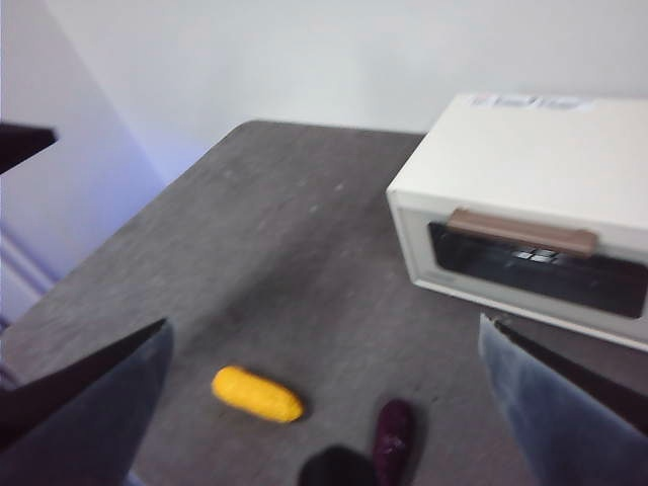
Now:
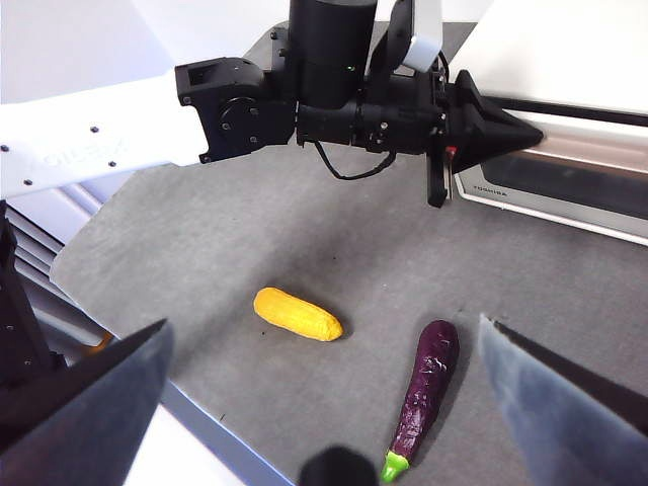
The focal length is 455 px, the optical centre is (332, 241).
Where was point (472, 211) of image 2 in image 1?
[423, 296]
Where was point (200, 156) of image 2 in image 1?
moved
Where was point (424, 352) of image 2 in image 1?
[383, 432]
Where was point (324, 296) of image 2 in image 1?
[284, 376]
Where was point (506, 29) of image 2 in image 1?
[449, 143]
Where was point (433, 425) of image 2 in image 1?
out of view
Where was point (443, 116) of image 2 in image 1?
moved
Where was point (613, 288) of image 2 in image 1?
hidden
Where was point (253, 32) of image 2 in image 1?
[222, 126]
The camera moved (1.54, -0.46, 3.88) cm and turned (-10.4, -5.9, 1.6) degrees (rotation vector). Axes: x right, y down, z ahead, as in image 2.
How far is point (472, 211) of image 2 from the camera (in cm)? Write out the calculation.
Match in image 1: (423, 296)
Lens distortion: small
With the camera's turn undone = (423, 296) rotated by (10.4, 5.9, -1.6) degrees = (473, 210)
Disparity in x = 473 - 472 = 1 px, too small to triangulate
Depth ~ 59.7 cm
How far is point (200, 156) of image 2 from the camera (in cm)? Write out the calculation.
Match in image 1: it moved, so can't triangulate
Depth ~ 34.7 cm
